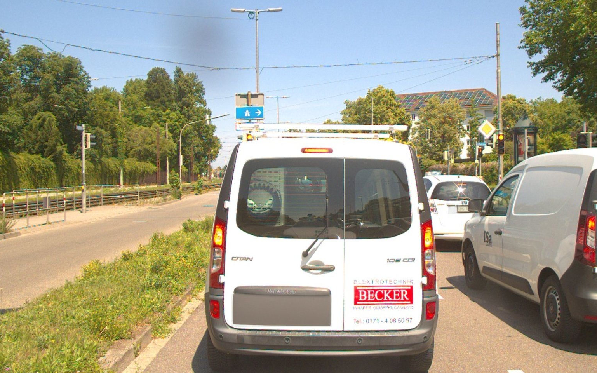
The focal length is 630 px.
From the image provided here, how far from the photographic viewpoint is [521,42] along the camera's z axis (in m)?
40.2

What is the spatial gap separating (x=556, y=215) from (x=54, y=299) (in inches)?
207

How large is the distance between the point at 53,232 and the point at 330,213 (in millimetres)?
15511

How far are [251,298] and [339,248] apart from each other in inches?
27.9

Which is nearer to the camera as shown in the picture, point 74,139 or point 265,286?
point 265,286

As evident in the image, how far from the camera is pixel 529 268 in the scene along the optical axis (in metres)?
6.58

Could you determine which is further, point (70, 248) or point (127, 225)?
point (127, 225)

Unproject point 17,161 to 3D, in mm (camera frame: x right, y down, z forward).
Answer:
(-21657, -1845, 48993)

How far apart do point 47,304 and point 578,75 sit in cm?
4441

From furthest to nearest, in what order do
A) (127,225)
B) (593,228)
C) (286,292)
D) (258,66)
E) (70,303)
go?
(258,66) > (127,225) > (70,303) > (593,228) > (286,292)

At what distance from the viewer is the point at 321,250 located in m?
4.36

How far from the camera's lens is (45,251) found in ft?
43.7

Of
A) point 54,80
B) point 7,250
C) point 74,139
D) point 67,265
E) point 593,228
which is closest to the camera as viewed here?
point 593,228

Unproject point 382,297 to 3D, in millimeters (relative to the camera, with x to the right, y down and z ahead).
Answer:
(588, 736, 4378)

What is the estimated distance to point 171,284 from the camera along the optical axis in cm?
728

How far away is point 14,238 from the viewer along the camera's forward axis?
16.4 m

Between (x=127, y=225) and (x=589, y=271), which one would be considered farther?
(x=127, y=225)

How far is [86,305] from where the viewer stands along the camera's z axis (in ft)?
21.5

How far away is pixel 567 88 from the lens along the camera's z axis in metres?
46.0

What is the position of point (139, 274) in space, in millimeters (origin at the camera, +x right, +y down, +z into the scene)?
(-2152, 1137, 8582)

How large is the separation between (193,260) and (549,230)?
544cm

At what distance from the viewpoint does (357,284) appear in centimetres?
441

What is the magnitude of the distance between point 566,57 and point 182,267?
3780 centimetres
